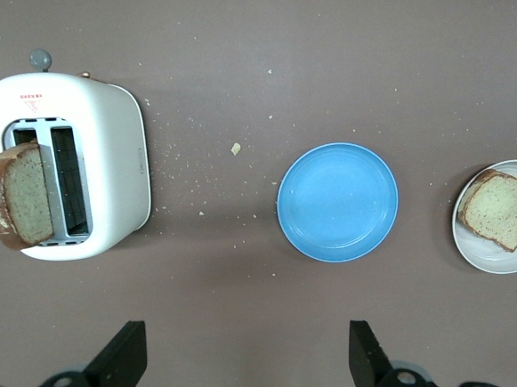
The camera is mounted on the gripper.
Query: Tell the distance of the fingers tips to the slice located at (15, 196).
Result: 31.5 cm
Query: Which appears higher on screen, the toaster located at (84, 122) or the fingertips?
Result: the toaster located at (84, 122)
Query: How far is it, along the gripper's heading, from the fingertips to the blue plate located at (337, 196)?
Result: 42.0 cm
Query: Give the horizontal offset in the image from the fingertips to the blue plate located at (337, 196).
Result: right 12.2 cm
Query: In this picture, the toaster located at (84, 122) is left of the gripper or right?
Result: left
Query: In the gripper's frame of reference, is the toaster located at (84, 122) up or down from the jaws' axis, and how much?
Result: up 12.8 cm
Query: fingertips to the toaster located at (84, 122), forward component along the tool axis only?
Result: 24.0 cm
